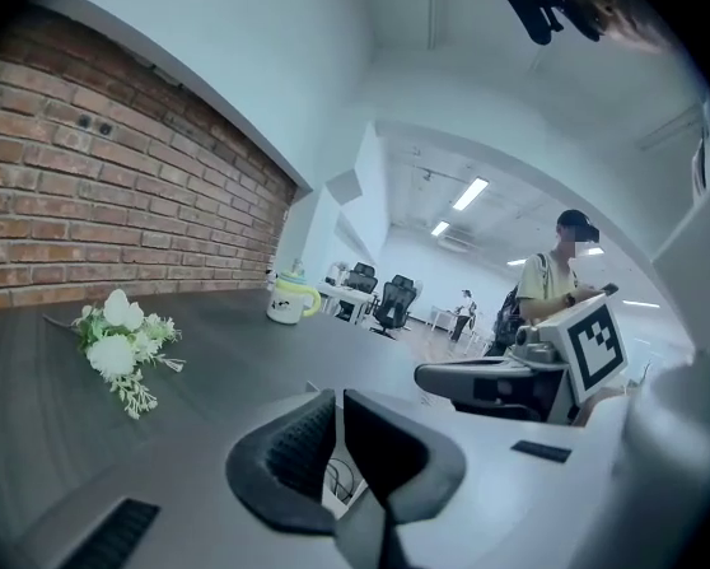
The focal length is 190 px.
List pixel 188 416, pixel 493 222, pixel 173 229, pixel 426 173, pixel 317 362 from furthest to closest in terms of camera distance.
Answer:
pixel 493 222 > pixel 426 173 > pixel 173 229 > pixel 317 362 > pixel 188 416

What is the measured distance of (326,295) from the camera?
2015 mm

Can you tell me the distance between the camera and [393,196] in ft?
14.608

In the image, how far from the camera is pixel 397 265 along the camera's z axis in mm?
5118

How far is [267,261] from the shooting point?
3.781 ft

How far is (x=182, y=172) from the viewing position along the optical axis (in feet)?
1.563

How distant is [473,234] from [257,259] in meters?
5.448

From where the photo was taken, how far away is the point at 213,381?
23.9 centimetres

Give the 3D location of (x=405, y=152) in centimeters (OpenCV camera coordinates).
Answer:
(81.8, -208.4, 271.9)

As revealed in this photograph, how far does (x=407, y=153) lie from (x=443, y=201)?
164.2 centimetres

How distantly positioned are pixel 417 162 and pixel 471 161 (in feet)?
2.798

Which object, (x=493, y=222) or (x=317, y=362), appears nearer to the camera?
(x=317, y=362)

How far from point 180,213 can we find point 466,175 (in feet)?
12.114

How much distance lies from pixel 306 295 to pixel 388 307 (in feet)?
7.963

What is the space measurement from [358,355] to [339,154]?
1204 mm

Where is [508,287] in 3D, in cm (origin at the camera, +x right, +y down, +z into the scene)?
(427.9, 1.0, 469.4)

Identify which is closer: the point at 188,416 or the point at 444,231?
the point at 188,416

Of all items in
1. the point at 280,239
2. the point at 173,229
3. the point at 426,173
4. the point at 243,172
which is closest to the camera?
the point at 173,229

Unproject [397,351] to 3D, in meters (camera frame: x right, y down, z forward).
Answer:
(0.163, 0.252, 0.694)

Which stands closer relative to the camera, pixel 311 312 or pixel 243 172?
pixel 311 312

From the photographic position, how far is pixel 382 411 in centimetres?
7.4

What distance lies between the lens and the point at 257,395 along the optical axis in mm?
255

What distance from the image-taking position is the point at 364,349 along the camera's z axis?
2.029ft
